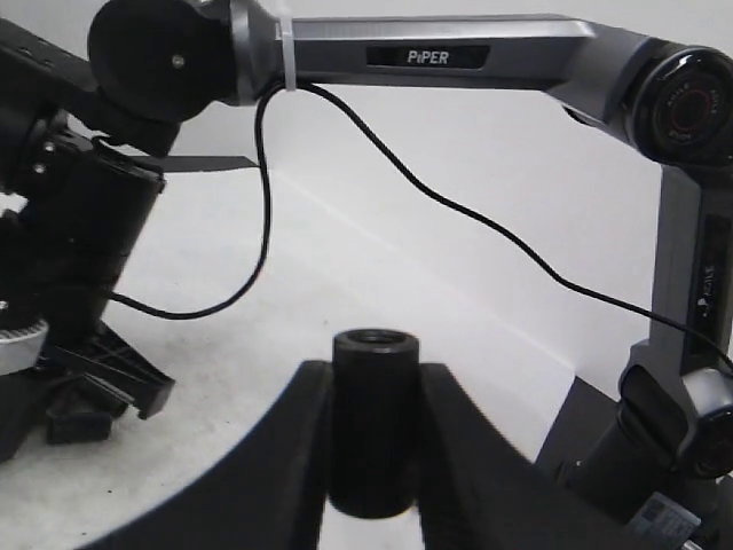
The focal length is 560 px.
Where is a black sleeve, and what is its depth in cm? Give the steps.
Position in the image: (376, 458)
Edge pixels: (372, 519), (378, 329)
Apparent size = √((378 - 372)² + (519 - 329)²) = 190 px
True size ≈ 3.5 cm
Depth = focal length × true size / apparent size = 560 × 3.5 / 190 = 10.3 cm
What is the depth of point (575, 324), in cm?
75.9
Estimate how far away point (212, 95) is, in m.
0.30
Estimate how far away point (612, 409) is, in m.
0.72
